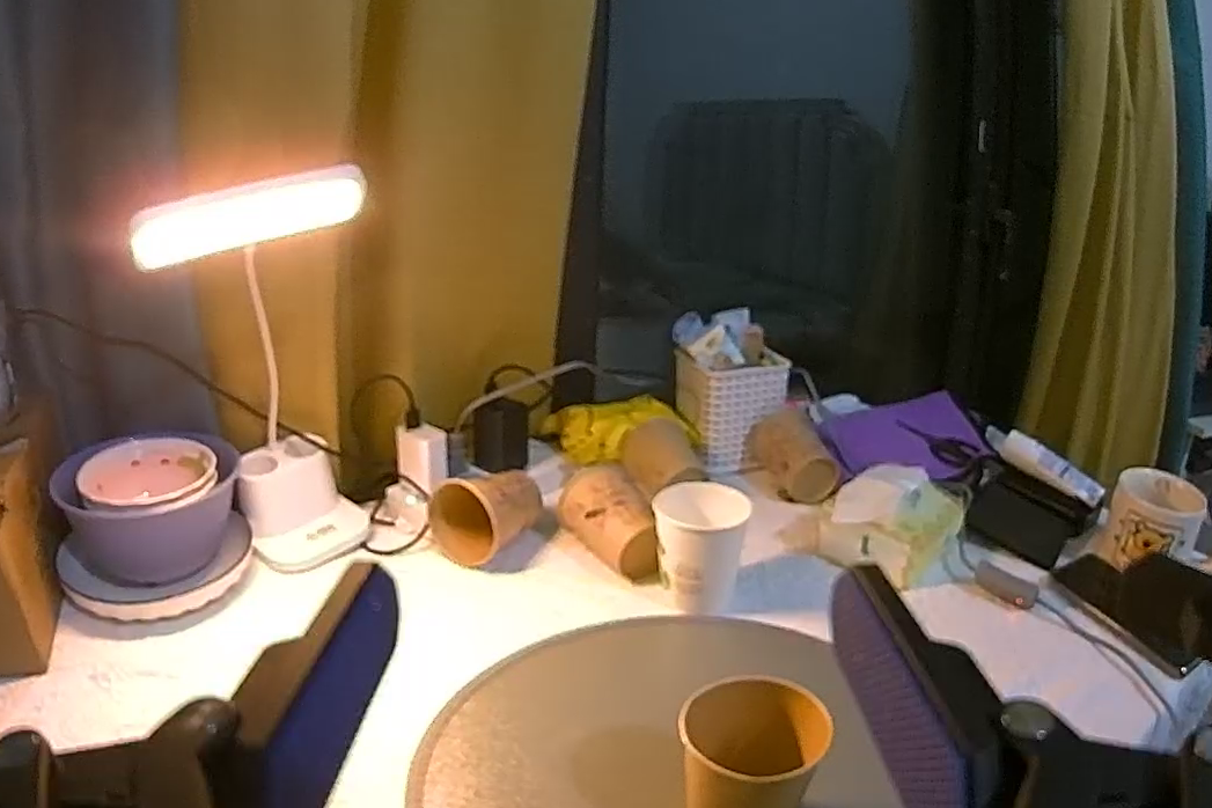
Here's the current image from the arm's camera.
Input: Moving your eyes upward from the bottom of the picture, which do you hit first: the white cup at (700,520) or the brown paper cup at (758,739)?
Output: the brown paper cup
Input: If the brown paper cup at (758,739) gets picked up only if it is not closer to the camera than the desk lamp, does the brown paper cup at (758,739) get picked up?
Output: no
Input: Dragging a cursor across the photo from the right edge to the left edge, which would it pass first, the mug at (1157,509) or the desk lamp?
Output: the mug
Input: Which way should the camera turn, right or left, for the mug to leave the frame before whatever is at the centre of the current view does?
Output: left
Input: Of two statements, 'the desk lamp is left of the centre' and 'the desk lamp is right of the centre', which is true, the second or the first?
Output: the first
